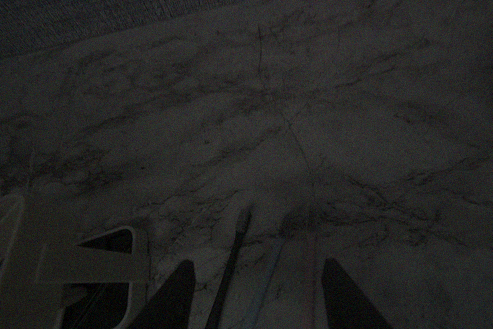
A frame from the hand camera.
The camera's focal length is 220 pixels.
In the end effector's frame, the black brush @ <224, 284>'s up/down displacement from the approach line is 93 millimetres down.
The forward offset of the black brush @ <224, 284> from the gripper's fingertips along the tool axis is 56 millimetres.
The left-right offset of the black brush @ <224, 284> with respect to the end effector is 30 millimetres to the left.
